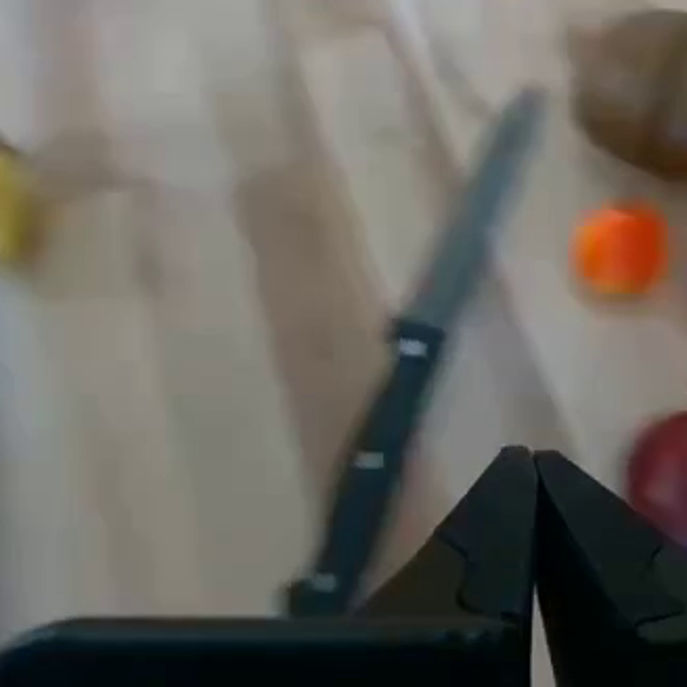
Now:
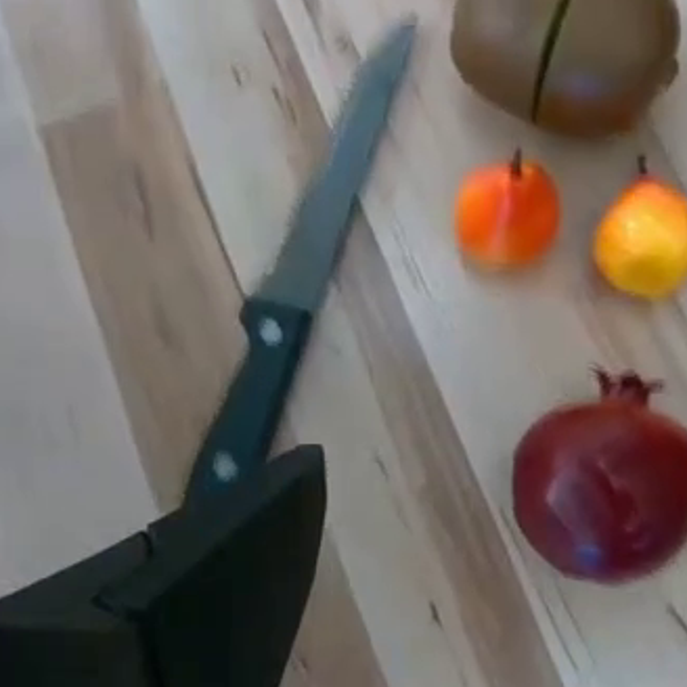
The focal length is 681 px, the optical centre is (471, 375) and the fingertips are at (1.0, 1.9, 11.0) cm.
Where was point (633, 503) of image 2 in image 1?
out of view
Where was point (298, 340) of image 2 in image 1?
[432, 356]
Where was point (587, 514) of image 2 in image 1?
out of view
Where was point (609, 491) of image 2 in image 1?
out of view
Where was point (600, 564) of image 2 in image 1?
out of view
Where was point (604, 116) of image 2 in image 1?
out of view
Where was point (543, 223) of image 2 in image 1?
[653, 256]
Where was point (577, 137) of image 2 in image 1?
[683, 181]
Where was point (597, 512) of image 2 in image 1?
out of view
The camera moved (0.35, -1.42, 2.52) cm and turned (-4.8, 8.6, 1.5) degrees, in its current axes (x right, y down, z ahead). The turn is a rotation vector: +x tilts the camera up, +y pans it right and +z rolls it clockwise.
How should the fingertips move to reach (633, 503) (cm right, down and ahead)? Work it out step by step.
Match in image 1: out of view, so can't triangulate
Depth: about 15.5 cm
Right of the camera = (x - centre x) * depth / focal length = (633 - 471) * 15.5 / 681 = 3.7 cm
Down from the camera = (y - centre y) * depth / focal length = (503 - 375) * 15.5 / 681 = 2.9 cm
Offset = (right, down, depth) - fingertips = (3.7, 2.9, 15.5) - (1.0, 1.9, 11.0) = (2.7, 1.0, 4.5) cm
Between the fingers? no
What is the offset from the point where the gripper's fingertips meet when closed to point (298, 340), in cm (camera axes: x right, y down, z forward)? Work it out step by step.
Match in image 1: (432, 356)
Lens distortion: small
Without the rotation = (432, 356) rotated by (4.8, -8.6, -1.5) degrees = (326, 300)
Parallax in y = 300 - 340 = -40 px
Pixels from centre = 300 - 375 = -75 px
Depth = (focal length * move down - pixels from centre * move ahead) / parallax = (681 * (-1.42) - (-75) * 2.52) / (-40) = (-967.02 - (-189)) / (-40) = -778.02 / (-40) = 19.5 cm
Right of the camera = (x - centre x) * depth / focal length = (298 - 471) * 19.5 / 681 = -5.0 cm
Down from the camera = (y - centre y) * depth / focal length = (340 - 375) * 19.5 / 681 = -1.0 cm
Offset = (right, down, depth) - fingertips = (-5.0, -1.0, 19.5) - (1.0, 1.9, 11.0) = (-6.0, -2.9, 8.5) cm
Between the fingers? no
